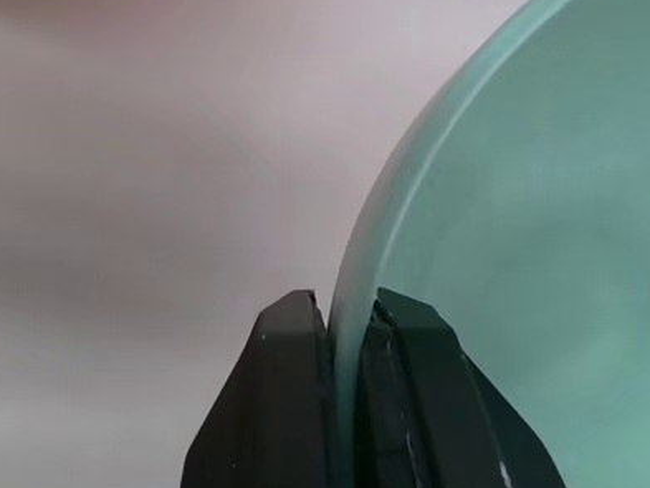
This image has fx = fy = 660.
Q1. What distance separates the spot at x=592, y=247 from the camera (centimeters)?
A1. roughly 12.0cm

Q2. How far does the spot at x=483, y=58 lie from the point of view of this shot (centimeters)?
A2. roughly 7.1cm

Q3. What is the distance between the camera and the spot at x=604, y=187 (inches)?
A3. roughly 4.7in

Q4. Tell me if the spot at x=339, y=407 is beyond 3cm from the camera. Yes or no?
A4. yes

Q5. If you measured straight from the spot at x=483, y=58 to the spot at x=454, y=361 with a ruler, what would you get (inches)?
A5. roughly 1.3in

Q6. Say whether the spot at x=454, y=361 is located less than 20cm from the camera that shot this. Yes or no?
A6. yes

